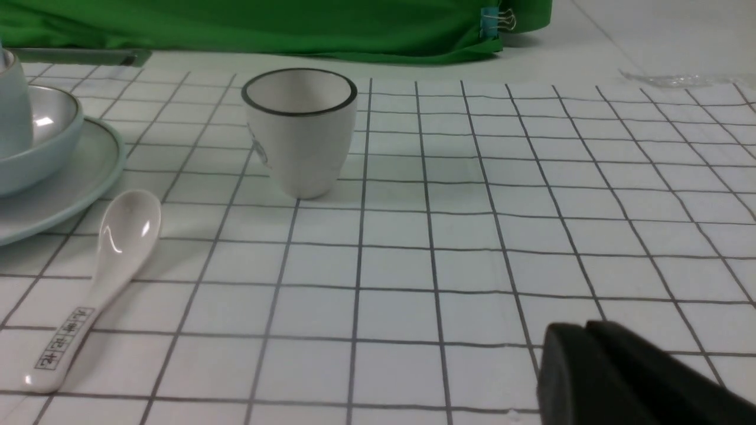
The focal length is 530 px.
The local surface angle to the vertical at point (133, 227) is 59°.
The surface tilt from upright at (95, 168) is 85°.
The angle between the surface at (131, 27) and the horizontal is 76°.
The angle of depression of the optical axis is 37°.
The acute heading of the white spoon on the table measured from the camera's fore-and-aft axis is 1°.
